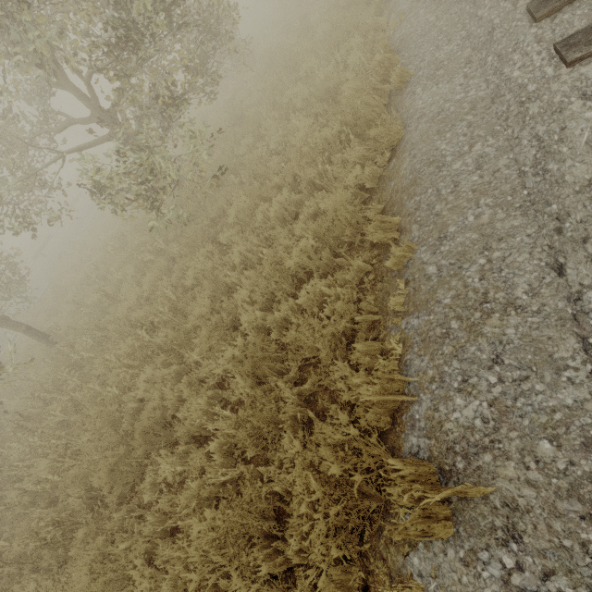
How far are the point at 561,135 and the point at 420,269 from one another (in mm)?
1544

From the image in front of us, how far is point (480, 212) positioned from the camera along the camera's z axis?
8.96 feet

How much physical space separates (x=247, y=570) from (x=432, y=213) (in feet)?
12.8

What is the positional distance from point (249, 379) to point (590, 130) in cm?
386

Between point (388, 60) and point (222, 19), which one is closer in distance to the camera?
point (388, 60)

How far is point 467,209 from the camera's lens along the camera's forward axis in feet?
9.29

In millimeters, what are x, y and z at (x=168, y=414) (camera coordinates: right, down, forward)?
(-2098, 1961, 4883)

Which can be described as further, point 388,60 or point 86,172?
point 86,172

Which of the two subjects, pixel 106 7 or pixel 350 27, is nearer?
pixel 106 7

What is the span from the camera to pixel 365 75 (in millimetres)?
5477

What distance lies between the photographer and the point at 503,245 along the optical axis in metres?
2.46

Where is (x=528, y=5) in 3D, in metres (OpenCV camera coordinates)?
(2.66, -3.33, 3.39)

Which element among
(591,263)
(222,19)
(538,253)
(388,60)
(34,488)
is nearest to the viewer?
(591,263)

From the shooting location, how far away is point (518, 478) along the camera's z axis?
5.75ft

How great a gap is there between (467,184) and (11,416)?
12341 mm

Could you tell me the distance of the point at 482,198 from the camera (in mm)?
2789

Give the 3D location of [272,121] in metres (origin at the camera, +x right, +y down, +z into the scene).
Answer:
(-0.61, -4.48, 7.60)

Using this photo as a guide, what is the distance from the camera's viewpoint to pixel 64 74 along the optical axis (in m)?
7.00

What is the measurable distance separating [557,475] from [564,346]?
780mm

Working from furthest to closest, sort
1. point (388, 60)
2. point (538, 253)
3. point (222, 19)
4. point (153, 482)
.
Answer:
1. point (222, 19)
2. point (388, 60)
3. point (153, 482)
4. point (538, 253)

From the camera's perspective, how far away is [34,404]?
7.31 meters

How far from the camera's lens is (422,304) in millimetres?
2725
